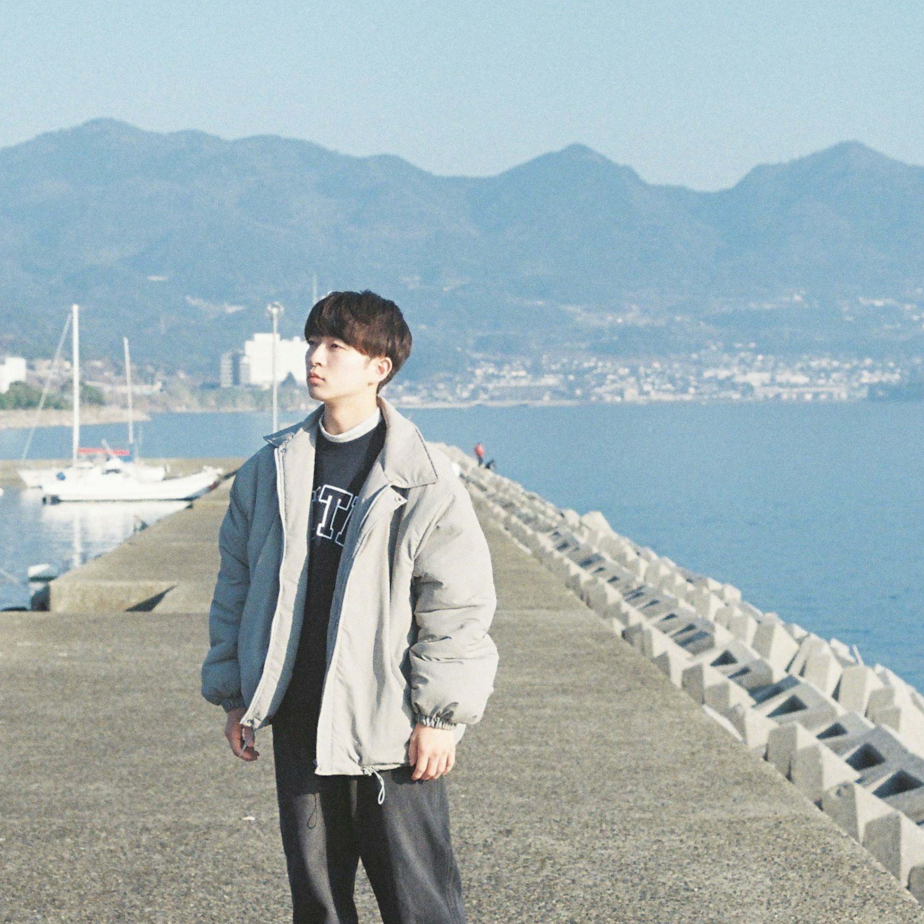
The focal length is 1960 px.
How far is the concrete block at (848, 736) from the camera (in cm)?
918.0
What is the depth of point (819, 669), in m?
12.359
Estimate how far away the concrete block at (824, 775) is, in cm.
710.5
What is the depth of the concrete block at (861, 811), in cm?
634.0
